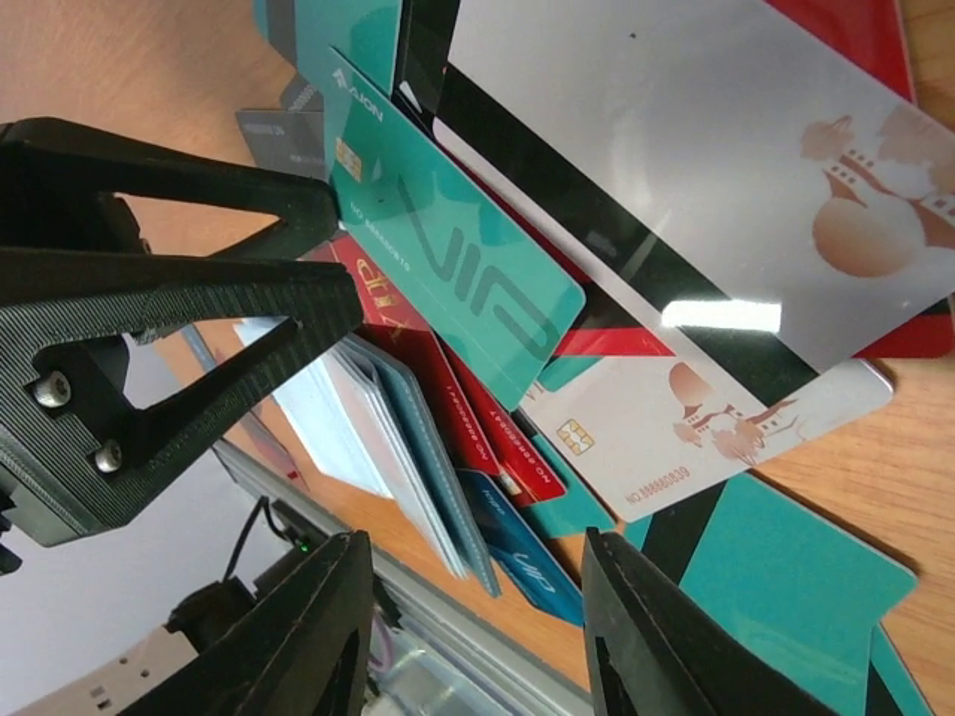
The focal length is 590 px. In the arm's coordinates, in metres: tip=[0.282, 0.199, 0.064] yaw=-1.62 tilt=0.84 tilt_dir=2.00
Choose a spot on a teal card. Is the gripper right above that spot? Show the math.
Teal card: at (488, 290)
Where the gripper would land: (656, 388)
Offset right in the image ≈ -0.043 m
Offset up in the image ≈ 0.004 m
Image right, in the arm's axes = (cos(yaw), sin(yaw)) = (cos(-1.62), sin(-1.62)) = (-0.049, -0.999)
Image up, in the arm's axes = (-sin(yaw), cos(yaw)) = (0.999, -0.049)
Move = offset right × image right + offset up × image up = -0.043 × (-0.049, -0.999) + 0.004 × (0.999, -0.049) = (0.006, 0.043) m
New position = tip + move = (0.282, 0.199) + (0.006, 0.043) = (0.288, 0.242) m
Length of the move = √(0.006² + 0.043²) = 0.043 m
Lined up (within 0.02 m)? 0.043 ≥ 0.02, so no
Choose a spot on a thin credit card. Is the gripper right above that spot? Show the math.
Thin credit card: at (518, 551)
Where the gripper would land: (656, 388)
Offset right in the image ≈ -0.029 m
Offset up in the image ≈ -0.112 m
Image right, in the arm's axes = (cos(yaw), sin(yaw)) = (cos(-1.62), sin(-1.62)) = (-0.049, -0.999)
Image up, in the arm's axes = (-sin(yaw), cos(yaw)) = (0.999, -0.049)
Move = offset right × image right + offset up × image up = -0.029 × (-0.049, -0.999) + (-0.112) × (0.999, -0.049) = (-0.110, 0.034) m
New position = tip + move = (0.282, 0.199) + (-0.110, 0.034) = (0.172, 0.233) m
Length of the move = √((-0.110)² + 0.034²) = 0.115 m
Lined up (within 0.02 m)? 0.115 ≥ 0.02, so no
